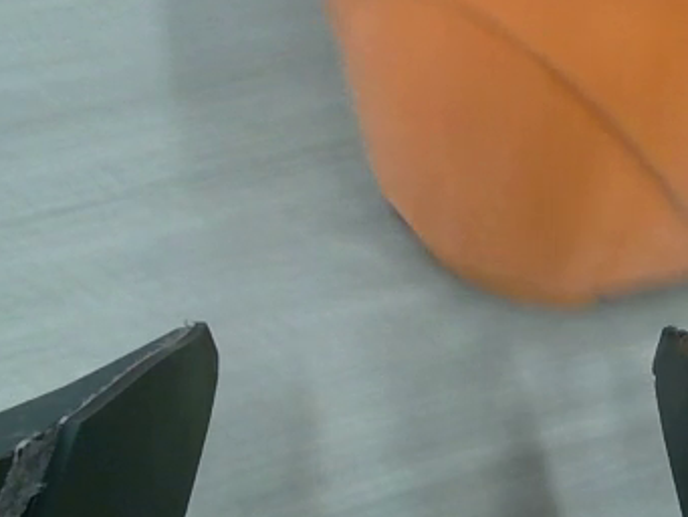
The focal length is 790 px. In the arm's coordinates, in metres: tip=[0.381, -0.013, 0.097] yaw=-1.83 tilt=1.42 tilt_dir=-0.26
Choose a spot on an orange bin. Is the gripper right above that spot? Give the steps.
Orange bin: pixel (658, 41)
Going straight down, the gripper lands at: (437, 477)
Offset right in the image ~ 0.033 m
Offset up in the image ~ 0.027 m
Image right, in the arm's axes = (cos(yaw), sin(yaw)) = (cos(-1.83), sin(-1.83)) = (-0.256, -0.967)
Image up, in the arm's axes = (-sin(yaw), cos(yaw)) = (0.967, -0.256)
Move = offset right * image right + offset up * image up = 0.033 * (-0.256, -0.967) + 0.027 * (0.967, -0.256) = (0.018, -0.039) m
New position = tip + move = (0.381, -0.013) + (0.018, -0.039) = (0.399, -0.052) m
Length of the move = sqrt(0.018**2 + (-0.039)**2) = 0.043 m
Lined up (within 0.02 m)? 0.043 >= 0.02, so no
